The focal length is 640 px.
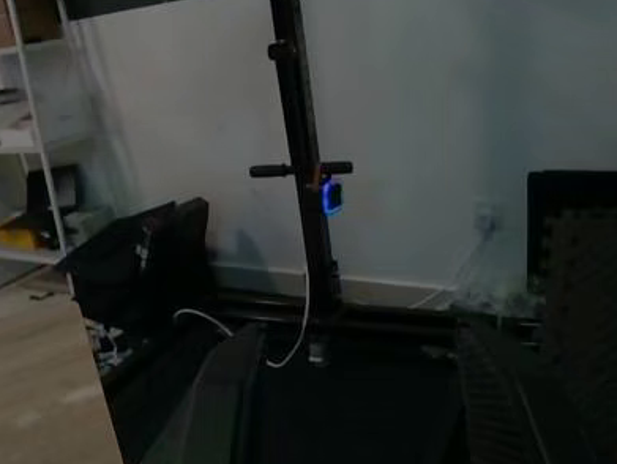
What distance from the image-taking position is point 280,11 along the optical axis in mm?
1333

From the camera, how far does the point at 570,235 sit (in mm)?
1247

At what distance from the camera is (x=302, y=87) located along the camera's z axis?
4.385 ft

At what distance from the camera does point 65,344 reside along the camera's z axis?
547 mm

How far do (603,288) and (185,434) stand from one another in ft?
4.11

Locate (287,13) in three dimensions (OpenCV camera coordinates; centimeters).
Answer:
(-4.3, -44.9, 133.0)

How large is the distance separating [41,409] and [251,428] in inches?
17.25

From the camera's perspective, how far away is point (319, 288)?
59.81 inches

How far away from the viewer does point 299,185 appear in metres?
1.42

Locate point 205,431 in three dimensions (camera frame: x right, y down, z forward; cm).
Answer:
(-1.2, 2.4, 7.5)

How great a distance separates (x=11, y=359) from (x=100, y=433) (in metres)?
0.16

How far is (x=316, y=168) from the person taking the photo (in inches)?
54.22

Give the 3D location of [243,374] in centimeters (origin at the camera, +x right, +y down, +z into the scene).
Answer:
(-0.9, 1.9, 8.5)

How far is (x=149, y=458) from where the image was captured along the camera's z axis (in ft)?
0.25

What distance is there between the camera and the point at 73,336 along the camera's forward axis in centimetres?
55.9
